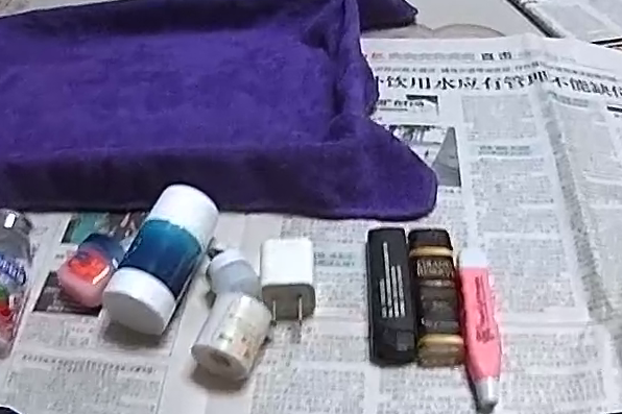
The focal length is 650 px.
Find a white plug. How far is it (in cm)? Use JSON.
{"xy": [286, 260], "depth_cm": 31.2}
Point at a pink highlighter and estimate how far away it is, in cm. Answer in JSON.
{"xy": [483, 355], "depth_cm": 28.3}
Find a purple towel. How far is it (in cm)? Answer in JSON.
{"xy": [245, 95], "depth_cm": 44.2}
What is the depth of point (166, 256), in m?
0.311
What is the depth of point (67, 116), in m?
0.444
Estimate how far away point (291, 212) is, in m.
0.365
